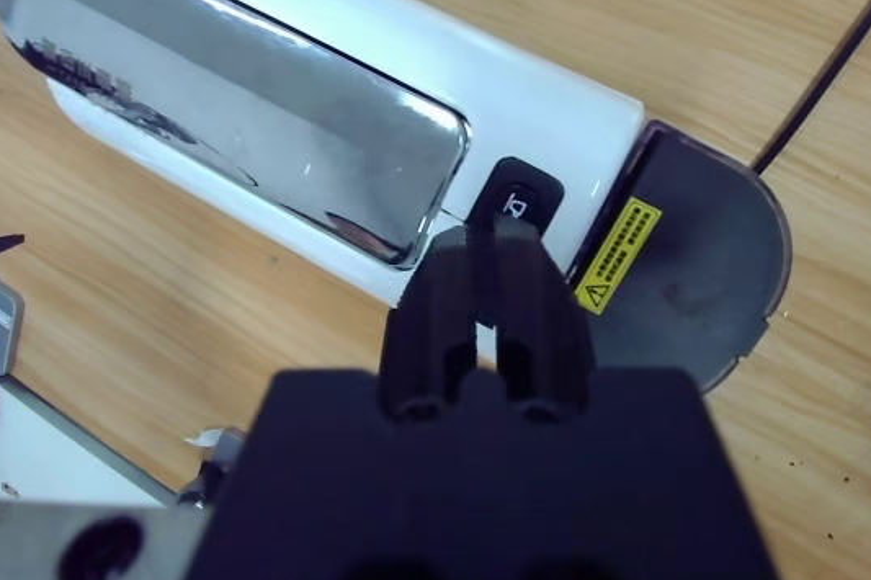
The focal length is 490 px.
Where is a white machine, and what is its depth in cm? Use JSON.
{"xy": [353, 121], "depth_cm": 13.7}
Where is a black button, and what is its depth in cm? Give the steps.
Position in the image: (523, 191)
Edges: (485, 186), (551, 219)
Size in pixels = sqrt((551 - 485)**2 + (219 - 186)**2) = 74 px
Real size ~ 2.0 cm
Depth = focal length * real size / size in pixels = 490 * 2.0 / 74 = 13.2 cm
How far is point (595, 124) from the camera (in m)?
0.14
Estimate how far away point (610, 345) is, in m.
0.19
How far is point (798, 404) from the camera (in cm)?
33.4
